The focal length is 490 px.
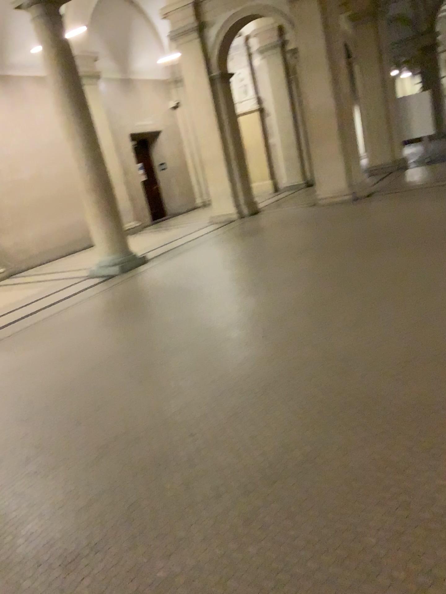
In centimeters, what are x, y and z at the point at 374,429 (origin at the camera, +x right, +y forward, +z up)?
(73, 237, -66)

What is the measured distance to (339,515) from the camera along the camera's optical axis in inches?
74.3

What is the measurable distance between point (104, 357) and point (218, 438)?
6.40 feet

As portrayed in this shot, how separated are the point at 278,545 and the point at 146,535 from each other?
1.83ft

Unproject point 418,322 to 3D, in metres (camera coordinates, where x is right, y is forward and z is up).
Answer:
(1.39, 3.50, -0.23)

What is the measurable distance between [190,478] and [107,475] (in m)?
0.47

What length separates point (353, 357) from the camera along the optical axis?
125 inches

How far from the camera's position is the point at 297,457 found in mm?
2293

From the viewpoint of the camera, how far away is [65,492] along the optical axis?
243 centimetres

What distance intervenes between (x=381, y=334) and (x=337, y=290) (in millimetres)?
1205

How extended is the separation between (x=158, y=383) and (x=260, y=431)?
3.68ft

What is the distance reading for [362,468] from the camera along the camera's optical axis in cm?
211

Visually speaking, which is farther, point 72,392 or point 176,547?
point 72,392

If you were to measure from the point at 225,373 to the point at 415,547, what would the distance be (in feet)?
6.10

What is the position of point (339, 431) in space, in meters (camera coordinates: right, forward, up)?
(0.57, 2.42, -0.69)

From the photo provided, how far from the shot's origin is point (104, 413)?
10.5ft

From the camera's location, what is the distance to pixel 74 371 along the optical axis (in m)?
4.09

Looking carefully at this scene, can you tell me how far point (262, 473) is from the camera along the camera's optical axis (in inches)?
88.0

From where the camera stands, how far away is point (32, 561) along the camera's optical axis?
2.01m
